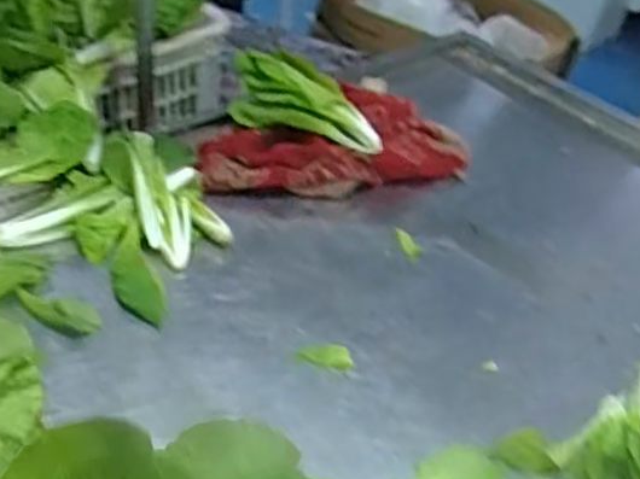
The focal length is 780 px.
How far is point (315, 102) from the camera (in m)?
0.815
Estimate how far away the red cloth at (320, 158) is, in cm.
86.7
